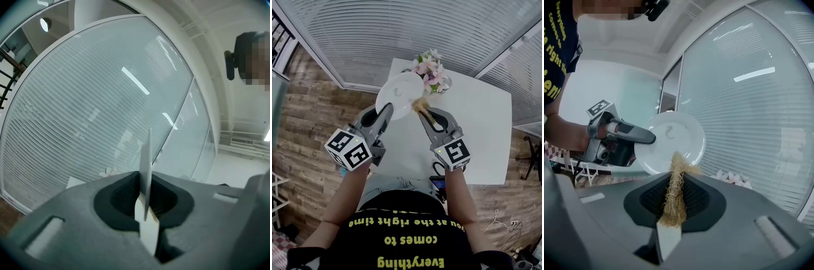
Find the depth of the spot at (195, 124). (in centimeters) Close to 92.7 centimeters.
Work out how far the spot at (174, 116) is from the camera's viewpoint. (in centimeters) Depth: 69.1 centimeters.
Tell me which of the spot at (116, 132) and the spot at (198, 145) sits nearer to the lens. The spot at (116, 132) is the nearer one.
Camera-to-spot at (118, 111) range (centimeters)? It's 46.4 centimeters away.
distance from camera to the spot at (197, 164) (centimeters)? About 117.9 centimeters from the camera.
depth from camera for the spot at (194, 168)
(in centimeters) Roughly 112.7 centimeters.
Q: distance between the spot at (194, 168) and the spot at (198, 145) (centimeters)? Roughly 41.6 centimeters.
